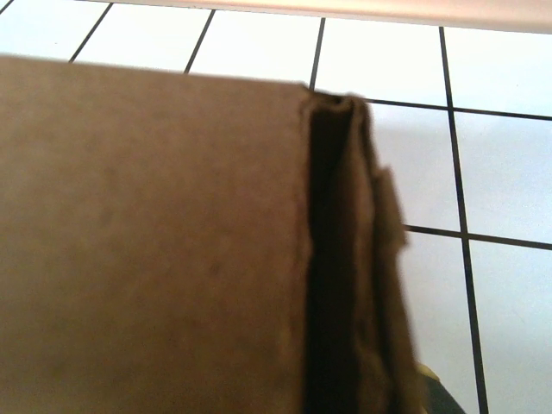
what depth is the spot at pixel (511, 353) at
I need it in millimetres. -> The depth is 161 mm.
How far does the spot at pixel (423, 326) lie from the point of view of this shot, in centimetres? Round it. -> Estimated at 17 cm.
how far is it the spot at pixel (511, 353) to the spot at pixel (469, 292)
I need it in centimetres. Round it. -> The distance is about 3 cm.
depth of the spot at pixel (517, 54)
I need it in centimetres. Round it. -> It's about 27 cm away.
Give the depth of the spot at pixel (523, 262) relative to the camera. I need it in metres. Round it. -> Its depth is about 0.18 m.
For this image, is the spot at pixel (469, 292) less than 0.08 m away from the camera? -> no
